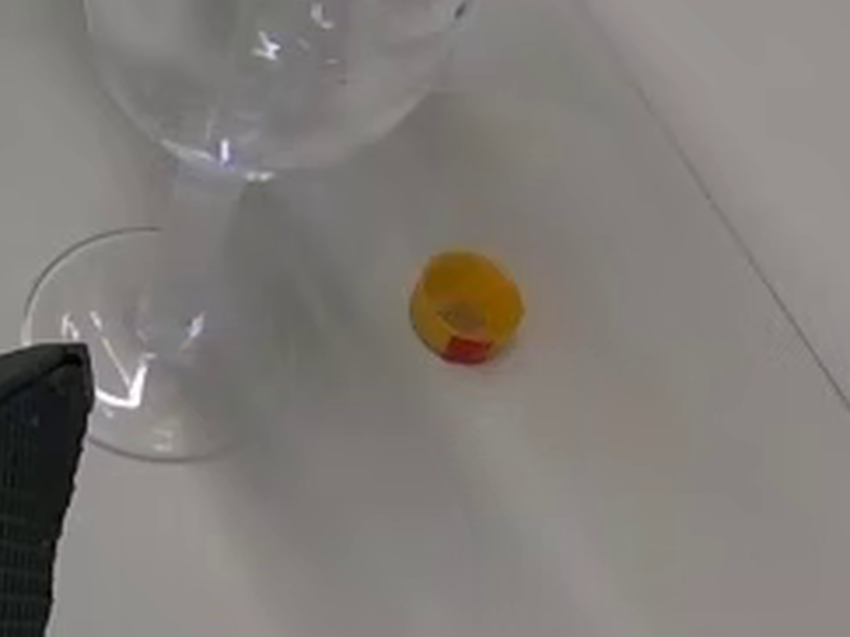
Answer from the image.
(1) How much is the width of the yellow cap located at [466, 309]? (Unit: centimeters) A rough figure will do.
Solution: 3 centimeters
